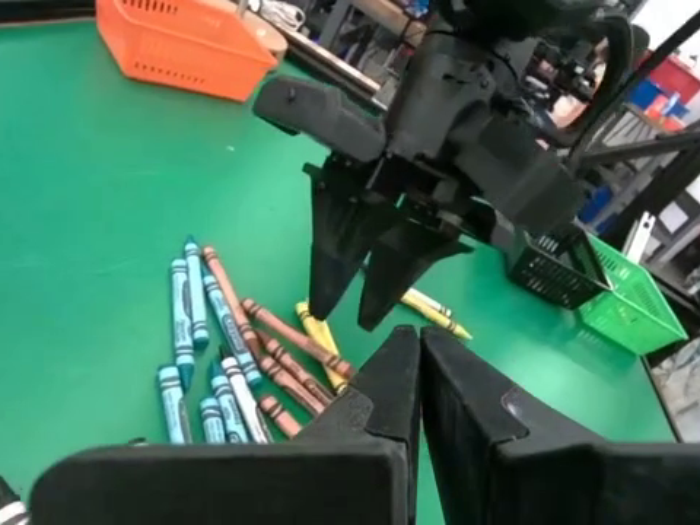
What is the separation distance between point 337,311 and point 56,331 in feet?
0.568

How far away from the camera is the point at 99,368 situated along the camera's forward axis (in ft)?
0.749

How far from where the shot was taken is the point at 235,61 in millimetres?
471

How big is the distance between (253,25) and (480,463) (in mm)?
651

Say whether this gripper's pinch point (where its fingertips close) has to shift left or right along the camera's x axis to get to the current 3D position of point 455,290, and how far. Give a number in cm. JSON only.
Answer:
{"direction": "right", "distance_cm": 8.6}

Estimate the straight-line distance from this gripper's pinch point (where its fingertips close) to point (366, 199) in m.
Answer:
0.138

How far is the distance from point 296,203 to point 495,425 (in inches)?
14.88

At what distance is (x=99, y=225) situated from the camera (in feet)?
0.963

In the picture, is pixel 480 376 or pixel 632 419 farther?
pixel 632 419

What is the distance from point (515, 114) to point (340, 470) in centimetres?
23.0

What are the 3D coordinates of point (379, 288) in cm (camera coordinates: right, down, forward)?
(1.8, 1.5, 27.1)

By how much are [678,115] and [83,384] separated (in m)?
3.845

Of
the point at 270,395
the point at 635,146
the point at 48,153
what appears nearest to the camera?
the point at 270,395

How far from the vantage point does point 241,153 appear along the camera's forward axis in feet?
1.450

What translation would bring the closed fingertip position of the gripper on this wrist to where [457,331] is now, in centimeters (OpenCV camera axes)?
(7.4, 3.8, 28.0)

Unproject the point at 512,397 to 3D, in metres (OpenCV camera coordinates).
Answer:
(0.025, 0.020, 0.070)

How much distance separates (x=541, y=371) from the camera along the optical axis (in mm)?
420

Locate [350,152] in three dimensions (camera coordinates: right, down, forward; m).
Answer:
(0.001, -0.052, 0.223)

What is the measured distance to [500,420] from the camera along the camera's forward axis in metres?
0.063

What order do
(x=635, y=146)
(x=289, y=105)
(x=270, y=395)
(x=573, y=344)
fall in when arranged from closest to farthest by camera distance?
(x=289, y=105) < (x=270, y=395) < (x=573, y=344) < (x=635, y=146)

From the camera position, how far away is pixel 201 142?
1.389 feet

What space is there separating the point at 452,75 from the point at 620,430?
1.188 feet

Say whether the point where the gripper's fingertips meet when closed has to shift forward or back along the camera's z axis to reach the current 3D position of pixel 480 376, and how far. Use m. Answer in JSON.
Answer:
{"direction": "back", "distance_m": 0.031}

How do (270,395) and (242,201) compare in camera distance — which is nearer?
(270,395)

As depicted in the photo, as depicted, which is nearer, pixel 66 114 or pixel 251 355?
pixel 251 355

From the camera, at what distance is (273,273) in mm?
341

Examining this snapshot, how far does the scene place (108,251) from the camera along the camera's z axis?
282 mm
